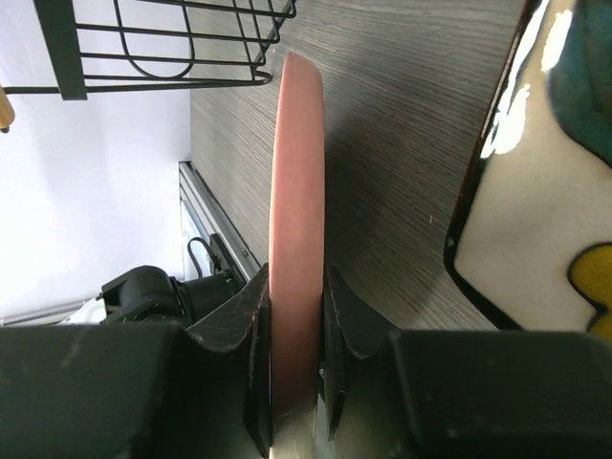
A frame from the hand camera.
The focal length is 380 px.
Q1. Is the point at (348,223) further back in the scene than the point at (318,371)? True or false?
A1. True

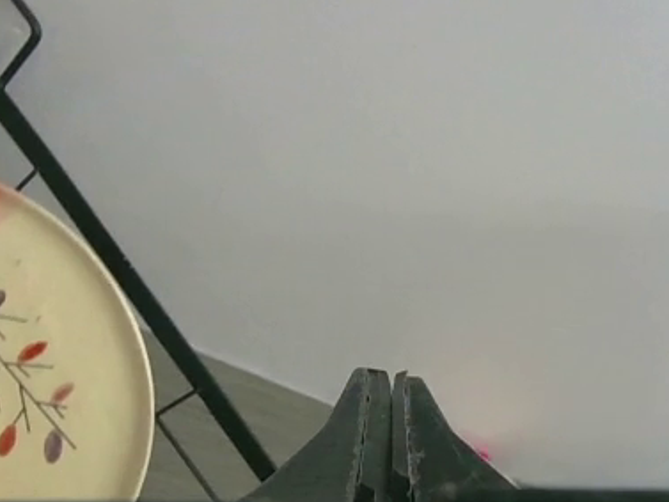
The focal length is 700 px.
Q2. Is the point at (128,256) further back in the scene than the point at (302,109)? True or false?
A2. True

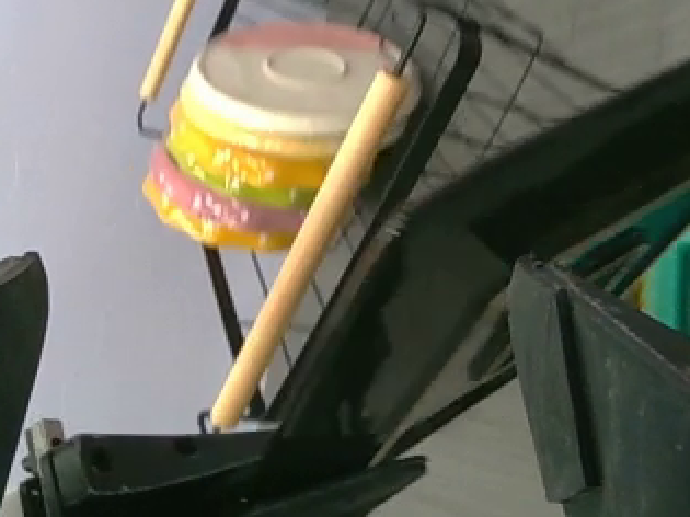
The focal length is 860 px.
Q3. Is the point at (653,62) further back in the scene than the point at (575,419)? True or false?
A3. True

